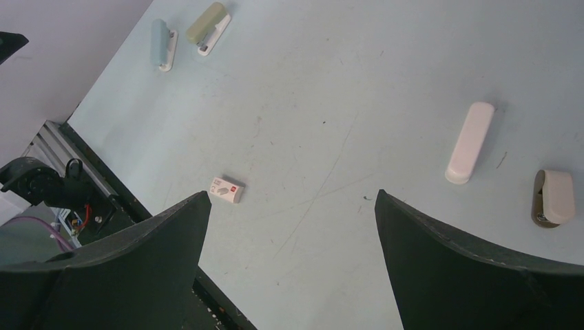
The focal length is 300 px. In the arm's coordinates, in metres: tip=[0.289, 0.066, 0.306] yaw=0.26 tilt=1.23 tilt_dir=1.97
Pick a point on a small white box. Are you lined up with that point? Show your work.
Small white box: at (224, 189)
Where the gripper would land, going straight down: (368, 239)
Offset right in the picture ≈ -0.231 m
Offset up in the picture ≈ 0.086 m
Picture right, in the arm's axes = (cos(yaw), sin(yaw)) = (cos(0.26), sin(0.26)) = (0.966, 0.257)
Picture up, in the arm's axes = (-sin(yaw), cos(yaw)) = (-0.257, 0.966)
Move = offset right × picture right + offset up × picture up = -0.231 × (0.966, 0.257) + 0.086 × (-0.257, 0.966) = (-0.245, 0.024) m
Goal = tip + move = (0.289, 0.066) + (-0.245, 0.024) = (0.044, 0.090) m
Distance to move = √((-0.245)² + 0.024²) = 0.246 m
Lined up (within 0.02 m)? 0.246 ≥ 0.02, so no
